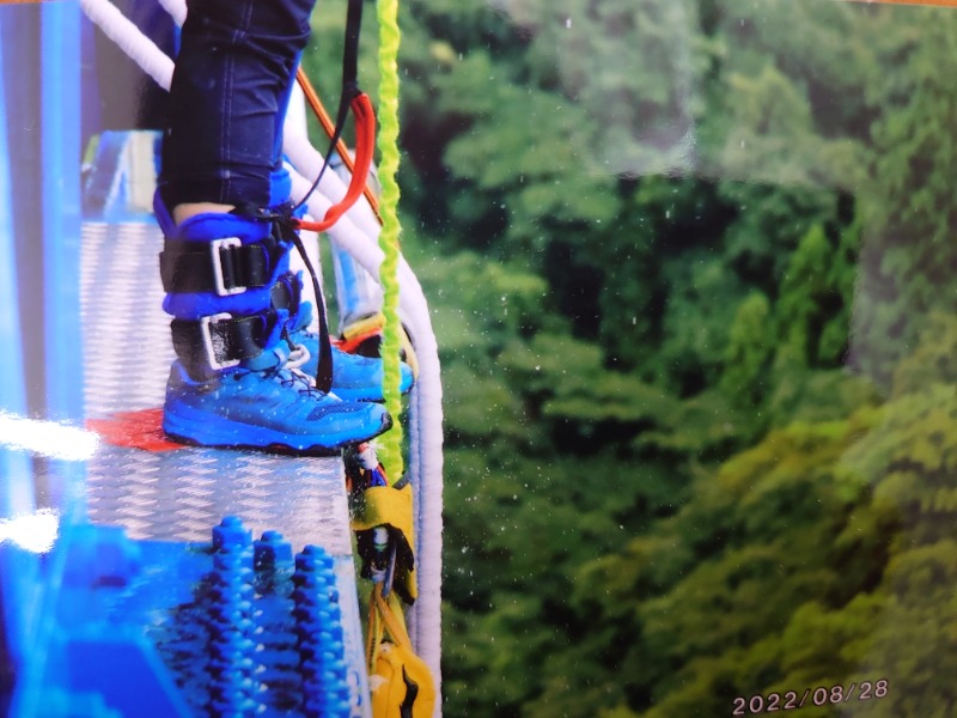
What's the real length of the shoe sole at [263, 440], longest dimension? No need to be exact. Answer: 0.3m.
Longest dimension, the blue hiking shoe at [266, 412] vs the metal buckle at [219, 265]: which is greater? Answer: The blue hiking shoe.
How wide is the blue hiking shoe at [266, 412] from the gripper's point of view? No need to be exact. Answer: 0.1m.
